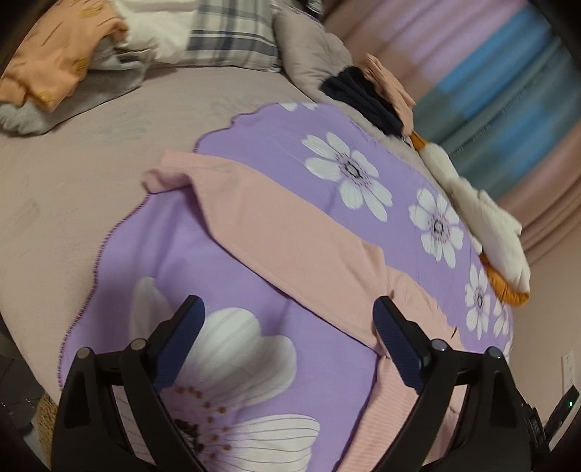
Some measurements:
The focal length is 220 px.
Q: Less than 0.7 m between the lens and the purple flowered sheet located at (320, 127)?
A: No
B: Yes
A: B
Q: Less than 0.3 m between the lens and the spot at pixel (279, 400)?
A: No
B: Yes
A: B
Q: Less than 0.086 m between the lens and the spot at pixel (255, 239)?
A: No
B: Yes
A: A
Q: Less than 0.11 m between the lens and the spot at pixel (165, 377)?
A: No
B: Yes
A: B
Q: Less than 0.09 m between the lens and the spot at pixel (370, 362)?
A: Yes
B: No
A: B
Q: Less than 0.07 m between the lens and the spot at pixel (235, 312)?
A: No
B: Yes
A: A
Q: how far is it the purple flowered sheet located at (320, 127) to the spot at pixel (228, 130)
A: 0.57 m
B: 0.26 m
A: B
Q: Tell me by how much the spot at pixel (228, 130) is farther from the camera than the spot at pixel (370, 321).
A: 0.03 m
B: 0.16 m
C: 0.09 m
D: 0.05 m
A: D
